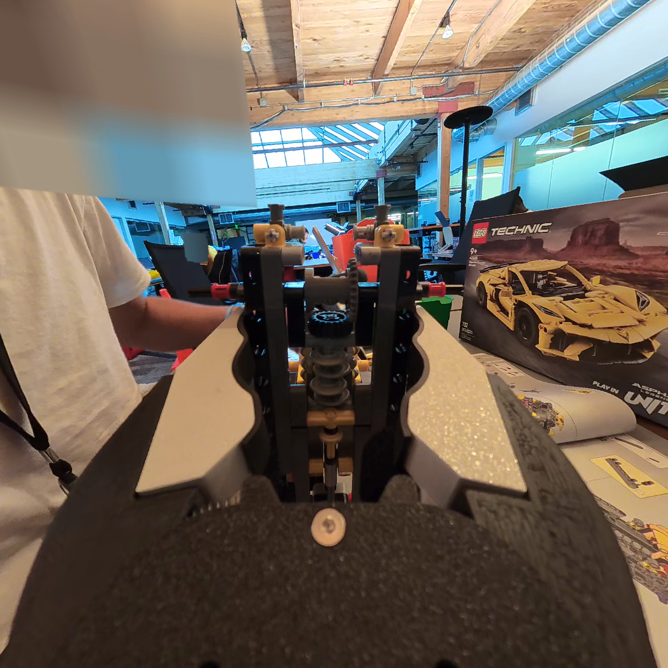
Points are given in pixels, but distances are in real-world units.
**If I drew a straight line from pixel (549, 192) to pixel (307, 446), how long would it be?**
599.0 centimeters

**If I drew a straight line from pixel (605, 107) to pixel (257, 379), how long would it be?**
580.2 centimeters

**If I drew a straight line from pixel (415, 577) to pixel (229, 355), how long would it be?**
7.9 centimeters

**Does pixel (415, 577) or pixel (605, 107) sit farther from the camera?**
pixel (605, 107)

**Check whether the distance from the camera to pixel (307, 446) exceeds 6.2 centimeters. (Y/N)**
Y

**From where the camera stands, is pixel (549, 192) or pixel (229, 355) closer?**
pixel (229, 355)

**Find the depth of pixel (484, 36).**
360.9 centimeters

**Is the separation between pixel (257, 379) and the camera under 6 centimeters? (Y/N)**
N

